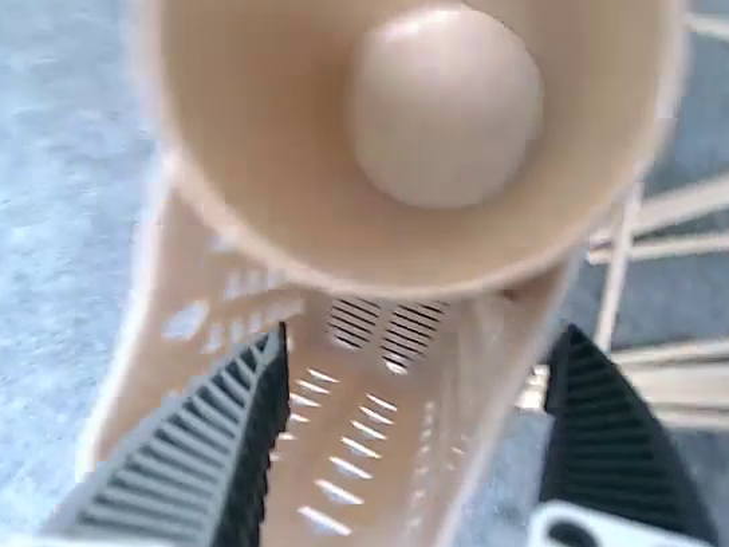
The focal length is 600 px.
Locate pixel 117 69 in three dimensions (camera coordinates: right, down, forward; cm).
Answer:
(-10.9, -9.0, 26.4)

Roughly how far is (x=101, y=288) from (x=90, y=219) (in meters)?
0.033

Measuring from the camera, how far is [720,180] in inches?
9.52

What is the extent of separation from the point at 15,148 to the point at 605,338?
0.903 ft

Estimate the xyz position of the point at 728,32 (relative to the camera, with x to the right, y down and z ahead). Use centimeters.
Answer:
(14.0, -9.2, 23.5)

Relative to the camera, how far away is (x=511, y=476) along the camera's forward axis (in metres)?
0.268

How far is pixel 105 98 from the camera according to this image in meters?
0.267

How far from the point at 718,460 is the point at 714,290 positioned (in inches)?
2.81

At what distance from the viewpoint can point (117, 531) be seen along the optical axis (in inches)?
3.08

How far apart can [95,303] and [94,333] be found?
0.014 m

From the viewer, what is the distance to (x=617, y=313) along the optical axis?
253 millimetres

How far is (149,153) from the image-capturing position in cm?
26.9

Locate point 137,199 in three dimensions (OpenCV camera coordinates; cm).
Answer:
(-10.3, -3.4, 27.4)

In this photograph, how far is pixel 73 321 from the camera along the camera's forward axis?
0.286 metres

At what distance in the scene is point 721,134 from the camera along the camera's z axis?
24.0 centimetres

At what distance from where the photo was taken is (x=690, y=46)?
9.33 inches

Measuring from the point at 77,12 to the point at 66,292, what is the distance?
0.126 meters

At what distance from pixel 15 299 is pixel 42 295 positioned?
0.047 ft
